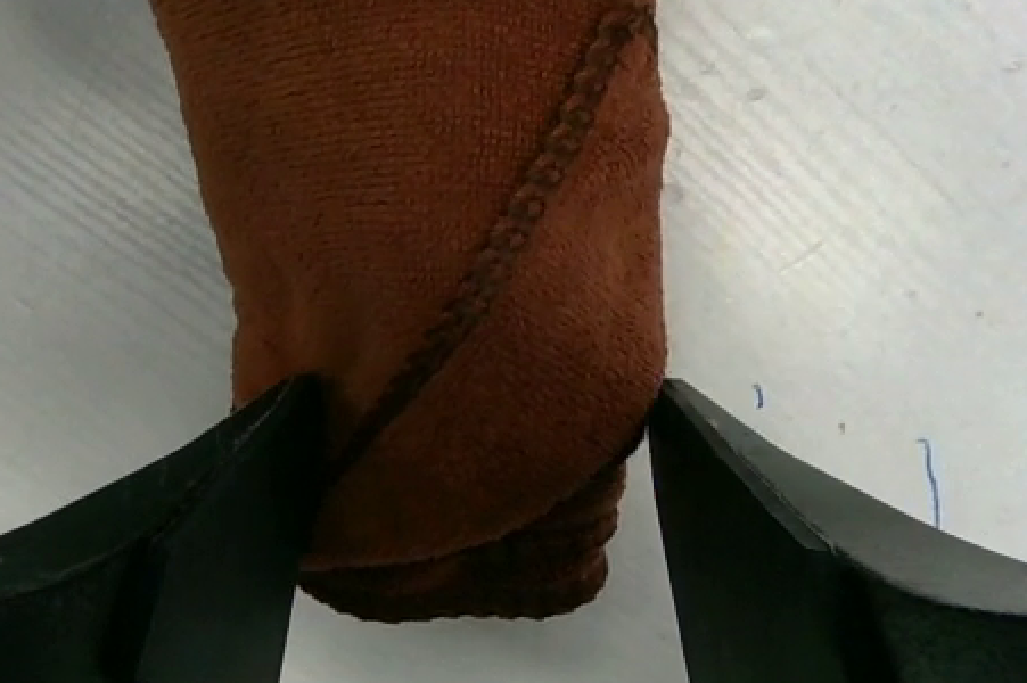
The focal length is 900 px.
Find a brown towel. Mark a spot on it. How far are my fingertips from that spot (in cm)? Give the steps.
Where the fingertips would meet: pixel (481, 402), depth: about 14.9 cm
Brown towel: pixel (404, 7), depth: about 12.4 cm
Ahead = object depth - fingertip depth = 12.4 - 14.9 = -2.5 cm
Right of the fingertips: about -1.0 cm
Down from the fingertips: about -5.8 cm
Total distance = sqrt(ahead^2 + right^2 + down^2) = sqrt((-2.5)^2 + (-1.0)^2 + (-5.8)^2) = 6.4 cm
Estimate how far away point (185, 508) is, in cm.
9.0
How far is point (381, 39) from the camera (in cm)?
12.4
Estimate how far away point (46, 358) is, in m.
0.177
